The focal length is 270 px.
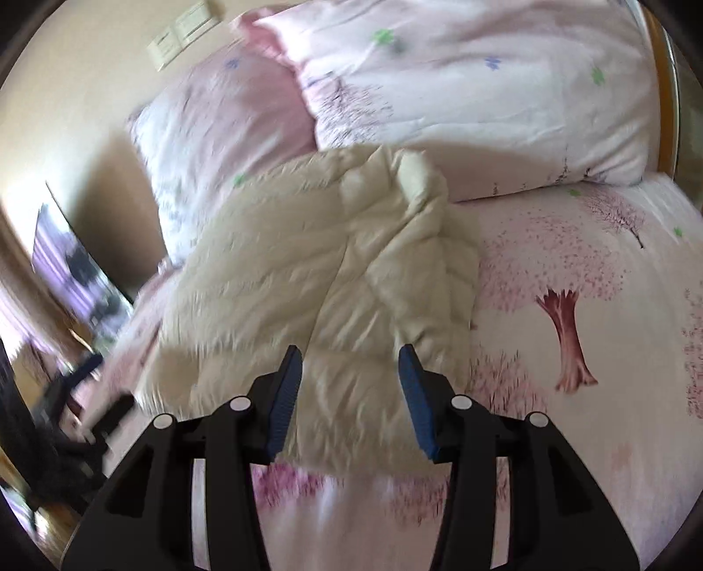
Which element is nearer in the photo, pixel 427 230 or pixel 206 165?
pixel 427 230

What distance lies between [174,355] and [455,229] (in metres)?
0.26

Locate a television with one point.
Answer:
(74,263)

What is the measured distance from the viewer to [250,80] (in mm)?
309

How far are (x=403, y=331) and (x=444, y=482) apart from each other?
110 millimetres

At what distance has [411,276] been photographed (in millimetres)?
163

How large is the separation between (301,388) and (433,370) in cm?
7.3

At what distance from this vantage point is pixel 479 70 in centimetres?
19.9

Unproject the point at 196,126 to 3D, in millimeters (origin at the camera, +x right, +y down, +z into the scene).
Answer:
(-270, -281, 359)

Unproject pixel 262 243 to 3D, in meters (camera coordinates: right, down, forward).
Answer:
(-0.069, -0.033, 0.202)

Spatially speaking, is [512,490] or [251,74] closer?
[512,490]

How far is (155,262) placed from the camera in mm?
758

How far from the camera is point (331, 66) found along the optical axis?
0.28 meters

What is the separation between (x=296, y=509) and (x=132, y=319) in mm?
545

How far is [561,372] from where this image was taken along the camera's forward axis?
0.15m

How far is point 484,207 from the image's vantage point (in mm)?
315

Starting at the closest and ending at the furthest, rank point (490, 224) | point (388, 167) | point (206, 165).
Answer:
1. point (388, 167)
2. point (490, 224)
3. point (206, 165)

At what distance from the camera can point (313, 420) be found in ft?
0.44
